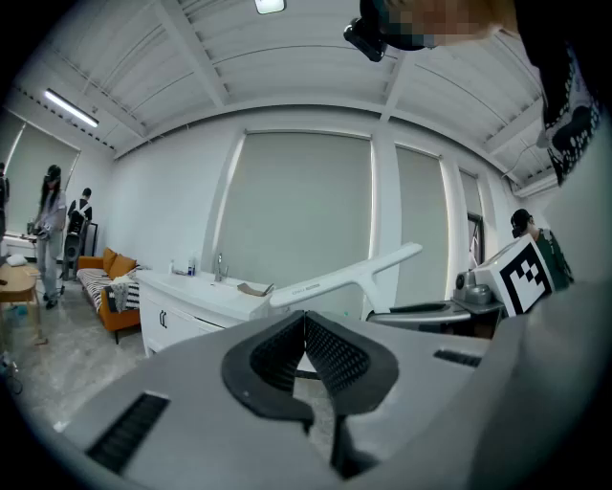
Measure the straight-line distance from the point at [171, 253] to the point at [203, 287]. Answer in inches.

Around 32.2 inches

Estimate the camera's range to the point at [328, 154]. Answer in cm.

Around 146.6 centimeters

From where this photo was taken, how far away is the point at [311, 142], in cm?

Around 149.7 centimeters

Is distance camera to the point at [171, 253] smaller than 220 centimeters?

Yes

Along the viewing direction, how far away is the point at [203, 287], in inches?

Around 34.7 inches

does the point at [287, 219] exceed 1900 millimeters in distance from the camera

No

